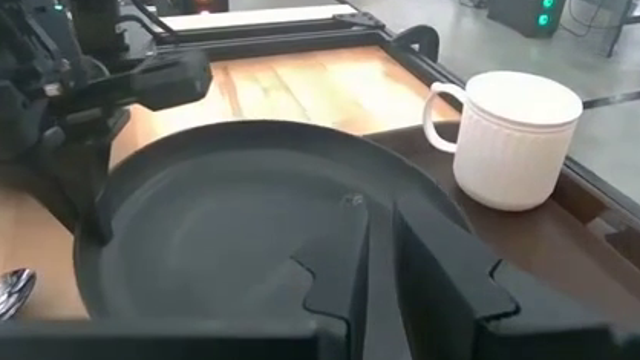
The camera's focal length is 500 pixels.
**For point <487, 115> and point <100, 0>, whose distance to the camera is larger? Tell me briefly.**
Looks like point <100, 0>.

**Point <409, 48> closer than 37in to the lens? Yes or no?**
Yes.

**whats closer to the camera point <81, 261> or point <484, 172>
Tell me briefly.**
Point <81, 261>, by the look of it.

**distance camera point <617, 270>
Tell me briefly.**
14in or so.

